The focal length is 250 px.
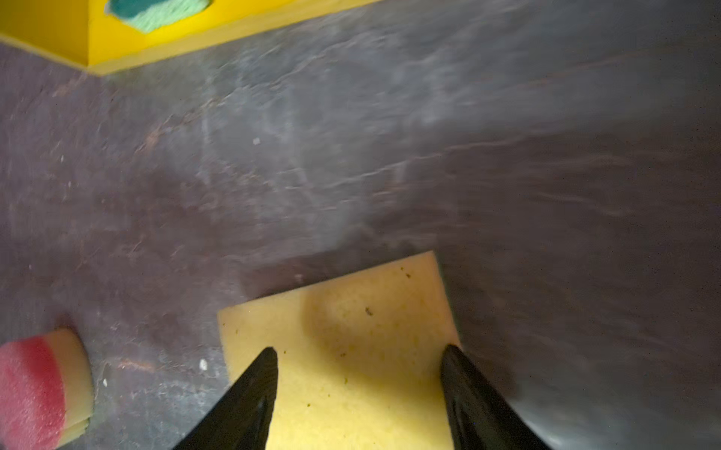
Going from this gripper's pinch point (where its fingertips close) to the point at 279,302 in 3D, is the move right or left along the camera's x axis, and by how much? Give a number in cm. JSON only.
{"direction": "left", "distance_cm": 3.5}

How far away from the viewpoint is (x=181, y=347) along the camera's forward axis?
0.601 feet

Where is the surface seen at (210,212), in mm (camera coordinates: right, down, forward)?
(-96, -4, 168)

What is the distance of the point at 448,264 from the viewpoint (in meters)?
0.108

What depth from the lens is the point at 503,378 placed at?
100mm

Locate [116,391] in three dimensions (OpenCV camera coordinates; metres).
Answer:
(-0.210, 0.142, 0.221)

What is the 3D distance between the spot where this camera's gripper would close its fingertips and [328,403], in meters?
0.029

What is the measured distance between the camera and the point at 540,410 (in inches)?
3.75

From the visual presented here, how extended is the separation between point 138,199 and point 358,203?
192mm

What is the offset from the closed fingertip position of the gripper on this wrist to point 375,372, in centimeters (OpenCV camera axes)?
(0.9, 0.6, 0.5)

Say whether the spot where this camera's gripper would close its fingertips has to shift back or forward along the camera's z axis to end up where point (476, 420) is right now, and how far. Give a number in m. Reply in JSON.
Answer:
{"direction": "back", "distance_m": 0.024}

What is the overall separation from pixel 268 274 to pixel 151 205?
12.3 cm

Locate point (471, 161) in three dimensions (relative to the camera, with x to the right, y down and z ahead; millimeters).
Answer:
(47, -22, 103)

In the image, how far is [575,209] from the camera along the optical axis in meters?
0.090

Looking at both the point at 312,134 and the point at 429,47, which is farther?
the point at 312,134

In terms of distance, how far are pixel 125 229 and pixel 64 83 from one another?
17.4 centimetres

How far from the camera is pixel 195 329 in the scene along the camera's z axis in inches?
6.94

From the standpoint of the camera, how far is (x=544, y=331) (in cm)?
9.4

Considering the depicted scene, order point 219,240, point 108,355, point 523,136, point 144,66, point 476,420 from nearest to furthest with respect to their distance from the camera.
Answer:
point 476,420 → point 523,136 → point 219,240 → point 144,66 → point 108,355

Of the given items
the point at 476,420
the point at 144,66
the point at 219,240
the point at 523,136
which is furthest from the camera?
the point at 144,66

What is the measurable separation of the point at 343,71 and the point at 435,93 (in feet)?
0.157

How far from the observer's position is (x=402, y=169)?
0.377 feet

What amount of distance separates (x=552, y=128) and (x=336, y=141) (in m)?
0.089

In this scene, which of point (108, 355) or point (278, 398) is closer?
point (278, 398)

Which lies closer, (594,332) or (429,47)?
(594,332)

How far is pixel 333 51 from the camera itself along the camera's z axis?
12.8 cm

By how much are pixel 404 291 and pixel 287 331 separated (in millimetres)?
59
